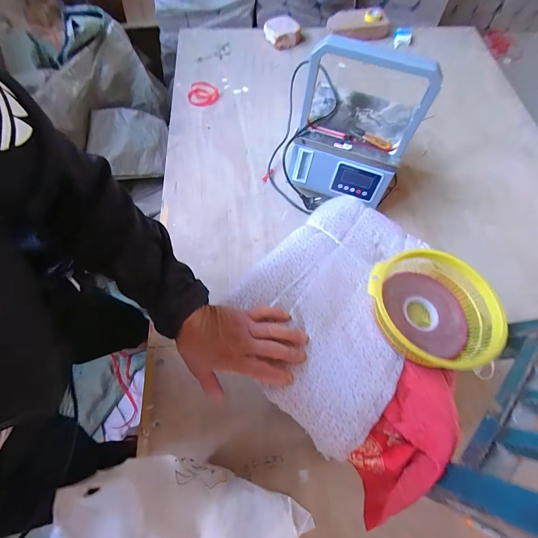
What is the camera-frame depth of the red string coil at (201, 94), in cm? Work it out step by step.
Opposite edges: (187, 95), (220, 95)
True size parallel to the image plane ≈ 10.9 cm
Size in pixels = 220 - 187 = 33 px
Focal length ≈ 290 px
Distance from the camera = focal length × true size / size in pixels = 290 × 10.9 / 33 = 95.8 cm
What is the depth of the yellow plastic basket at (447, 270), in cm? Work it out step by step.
Opposite edges: (372, 309), (504, 310)
True size parallel to the image plane ≈ 17.0 cm
Size in pixels = √((504 - 372)² + (310 - 309)²) = 132 px
Distance from the camera = focal length × true size / size in pixels = 290 × 17.0 / 132 = 37.3 cm
